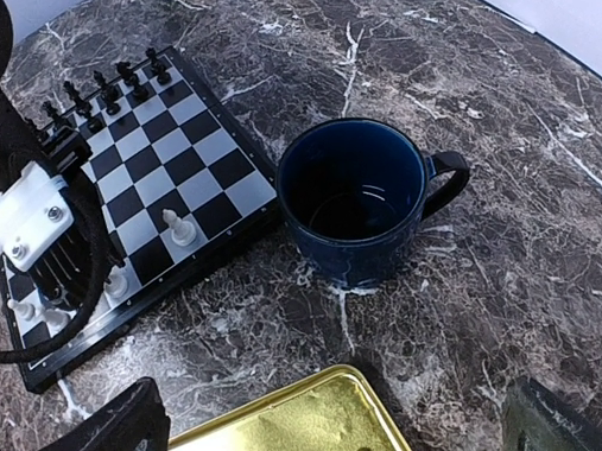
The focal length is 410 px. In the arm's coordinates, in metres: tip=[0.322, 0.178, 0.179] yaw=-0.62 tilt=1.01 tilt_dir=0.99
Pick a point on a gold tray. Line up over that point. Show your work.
Gold tray: pixel (295, 436)
Spot straight below the gripper: (350, 421)
Offset right in the image ≈ -0.036 m
Offset up in the image ≈ -0.010 m
Image right, in the arm's axes = (cos(yaw), sin(yaw)) = (cos(-0.62), sin(-0.62)) = (0.814, -0.581)
Image up, in the arm's axes = (-sin(yaw), cos(yaw)) = (0.581, 0.814)
Move = offset right × image right + offset up × image up = -0.036 × (0.814, -0.581) + (-0.010) × (0.581, 0.814) = (-0.035, 0.013) m
Target = tip + move = (0.322, 0.178) + (-0.035, 0.013) = (0.287, 0.191) m
Length of the move = √((-0.035)² + 0.013²) = 0.037 m
Lined up before moving (within 0.02 m)? 0.037 ≥ 0.02, so no
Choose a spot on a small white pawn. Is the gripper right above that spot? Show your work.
Small white pawn: pixel (182, 229)
Spot straight below the gripper: (350, 421)
Offset right in the image ≈ -0.125 m
Offset up in the image ≈ 0.132 m
Image right, in the arm's axes = (cos(yaw), sin(yaw)) = (cos(-0.62), sin(-0.62)) = (0.814, -0.581)
Image up, in the arm's axes = (-sin(yaw), cos(yaw)) = (0.581, 0.814)
Move = offset right × image right + offset up × image up = -0.125 × (0.814, -0.581) + 0.132 × (0.581, 0.814) = (-0.025, 0.180) m
Target = tip + move = (0.322, 0.178) + (-0.025, 0.180) = (0.297, 0.358) m
Length of the move = √((-0.025)² + 0.180²) = 0.182 m
Lined up (within 0.02 m)? 0.182 ≥ 0.02, so no
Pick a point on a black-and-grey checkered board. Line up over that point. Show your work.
Black-and-grey checkered board: pixel (173, 152)
Spot straight below the gripper: (350, 421)
Offset right in the image ≈ -0.154 m
Offset up in the image ≈ 0.216 m
Image right, in the arm's axes = (cos(yaw), sin(yaw)) = (cos(-0.62), sin(-0.62)) = (0.814, -0.581)
Image up, in the arm's axes = (-sin(yaw), cos(yaw)) = (0.581, 0.814)
Move = offset right × image right + offset up × image up = -0.154 × (0.814, -0.581) + 0.216 × (0.581, 0.814) = (0.000, 0.265) m
Target = tip + move = (0.322, 0.178) + (0.000, 0.265) = (0.322, 0.443) m
Length of the move = √(0.000² + 0.265²) = 0.265 m
Lined up before moving (within 0.02 m)? 0.265 ≥ 0.02, so no
